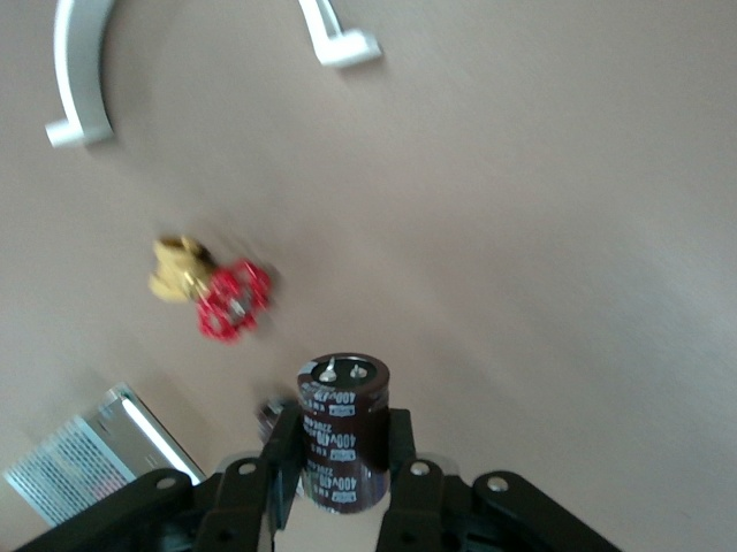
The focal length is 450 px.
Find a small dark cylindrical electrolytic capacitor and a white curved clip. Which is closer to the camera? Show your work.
Small dark cylindrical electrolytic capacitor: pixel (343, 385), depth ≈ 14.5 cm
White curved clip: pixel (339, 48), depth ≈ 21.4 cm
Comparison: 14.5 < 21.4
Closer: small dark cylindrical electrolytic capacitor
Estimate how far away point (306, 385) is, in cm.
14.3
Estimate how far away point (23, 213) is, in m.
0.31
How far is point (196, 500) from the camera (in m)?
0.11
